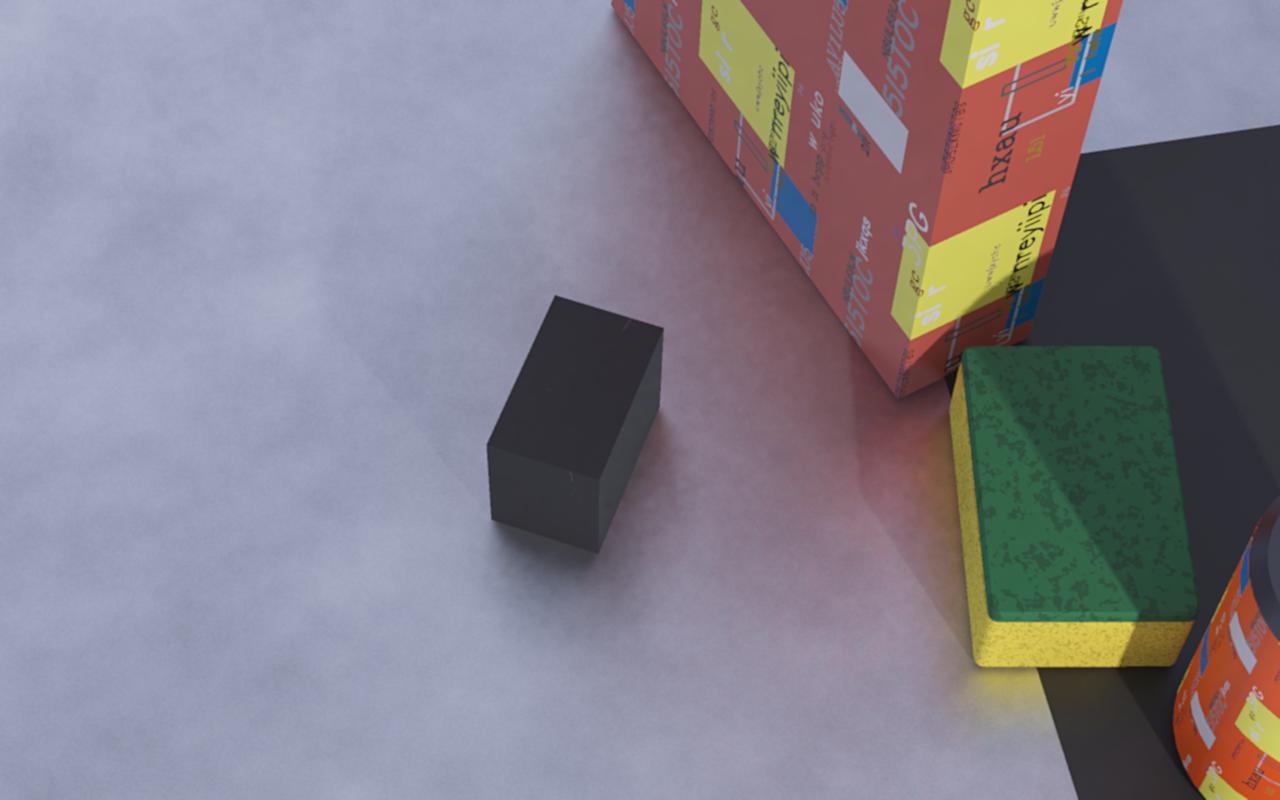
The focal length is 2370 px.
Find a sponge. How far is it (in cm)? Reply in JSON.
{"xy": [1070, 507], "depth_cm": 74.8}
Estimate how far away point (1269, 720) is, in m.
0.674
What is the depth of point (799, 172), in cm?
80.8
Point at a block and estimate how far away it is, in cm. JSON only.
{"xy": [575, 423], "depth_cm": 75.0}
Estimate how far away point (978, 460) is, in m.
0.757
